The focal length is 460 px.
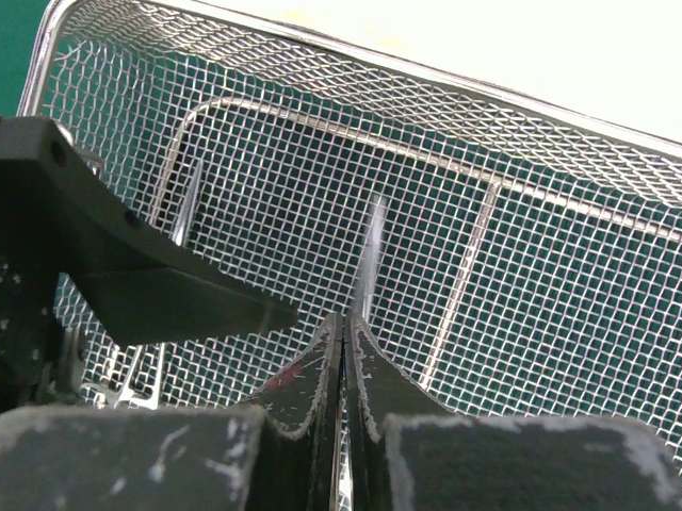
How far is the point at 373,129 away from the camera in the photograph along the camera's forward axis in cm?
22.0

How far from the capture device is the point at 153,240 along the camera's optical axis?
16.3 cm

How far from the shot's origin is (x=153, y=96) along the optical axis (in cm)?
23.5

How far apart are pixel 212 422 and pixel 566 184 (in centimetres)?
21.0

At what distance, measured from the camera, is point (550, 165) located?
0.199 metres

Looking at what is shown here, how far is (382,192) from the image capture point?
0.218 meters

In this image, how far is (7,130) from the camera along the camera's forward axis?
0.127m

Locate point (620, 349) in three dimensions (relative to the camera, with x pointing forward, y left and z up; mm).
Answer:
(203, -127, -43)

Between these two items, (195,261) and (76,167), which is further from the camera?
(195,261)

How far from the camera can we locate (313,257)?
22.7cm

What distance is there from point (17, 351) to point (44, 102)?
0.099 m

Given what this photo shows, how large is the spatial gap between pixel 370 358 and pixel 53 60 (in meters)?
0.167

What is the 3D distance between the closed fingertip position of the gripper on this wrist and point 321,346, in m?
0.040

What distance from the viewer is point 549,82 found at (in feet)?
0.675

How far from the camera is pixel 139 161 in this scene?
0.240m

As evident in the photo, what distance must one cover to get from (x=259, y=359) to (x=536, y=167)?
16.2cm

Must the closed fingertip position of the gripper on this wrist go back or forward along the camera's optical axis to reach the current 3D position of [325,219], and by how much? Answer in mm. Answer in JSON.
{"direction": "forward", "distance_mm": 77}

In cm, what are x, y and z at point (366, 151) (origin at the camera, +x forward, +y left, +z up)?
(22.1, -1.2, 5.0)

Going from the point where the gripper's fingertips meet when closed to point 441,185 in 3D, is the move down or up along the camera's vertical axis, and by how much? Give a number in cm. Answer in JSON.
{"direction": "up", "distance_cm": 5.4}

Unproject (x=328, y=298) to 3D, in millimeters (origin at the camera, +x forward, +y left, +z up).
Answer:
(226, 6, -21)

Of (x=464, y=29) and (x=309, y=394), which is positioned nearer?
(x=309, y=394)

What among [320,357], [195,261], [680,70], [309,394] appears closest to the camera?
[309,394]

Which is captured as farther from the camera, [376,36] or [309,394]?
[376,36]

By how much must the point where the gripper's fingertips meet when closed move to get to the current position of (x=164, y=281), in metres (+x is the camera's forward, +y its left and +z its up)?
(0.019, 0.065, 0.012)

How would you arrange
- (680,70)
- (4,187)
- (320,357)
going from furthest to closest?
(680,70), (4,187), (320,357)

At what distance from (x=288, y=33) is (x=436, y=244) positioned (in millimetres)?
111

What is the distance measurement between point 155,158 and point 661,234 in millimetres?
244
